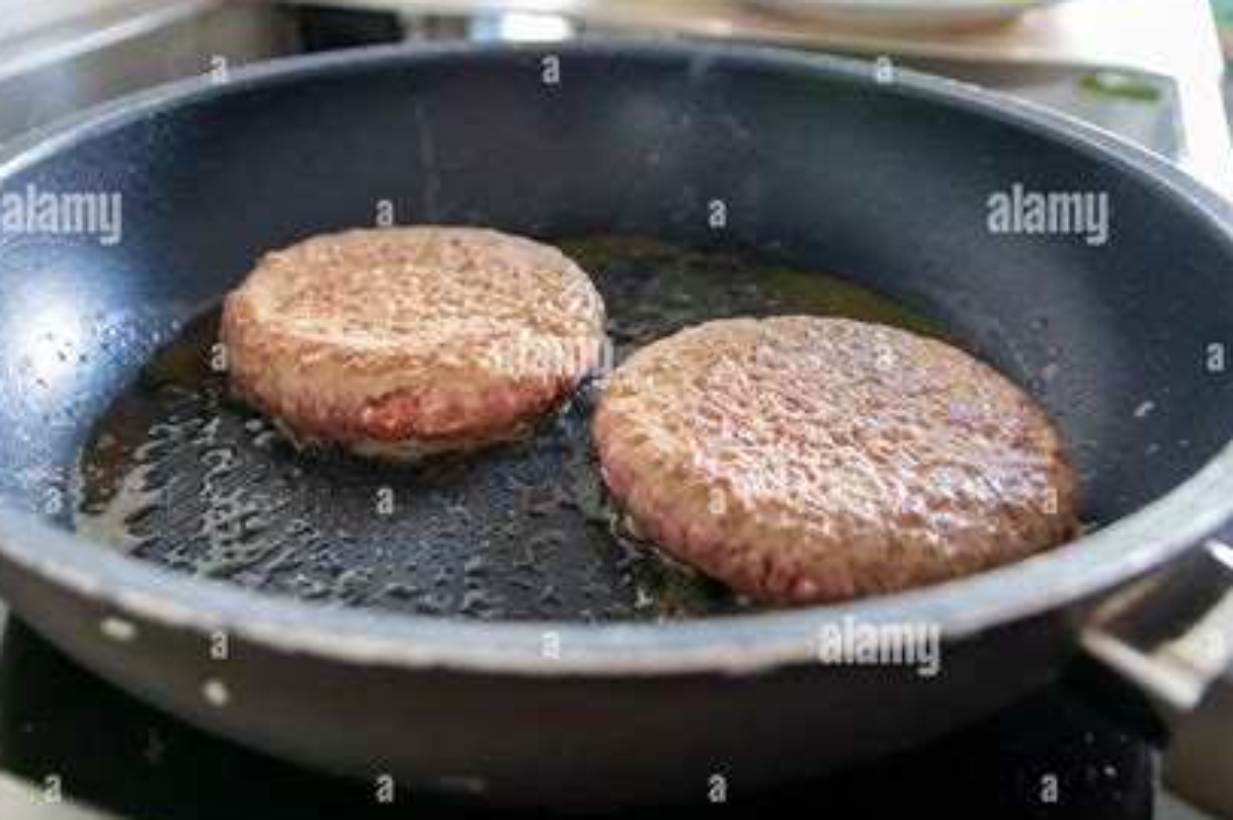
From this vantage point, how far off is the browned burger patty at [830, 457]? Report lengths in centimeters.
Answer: Roughly 43.6 centimeters.
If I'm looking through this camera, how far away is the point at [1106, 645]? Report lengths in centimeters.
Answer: It's roughly 34.5 centimeters from the lens.
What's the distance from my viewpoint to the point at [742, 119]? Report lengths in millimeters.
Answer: That's 543 millimeters.
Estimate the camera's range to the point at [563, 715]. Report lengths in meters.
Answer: The point at [563, 715] sits about 0.328 meters away.
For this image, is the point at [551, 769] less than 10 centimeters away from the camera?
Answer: Nope
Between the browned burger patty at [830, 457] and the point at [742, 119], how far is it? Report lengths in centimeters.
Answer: Best guess: 13.8 centimeters.
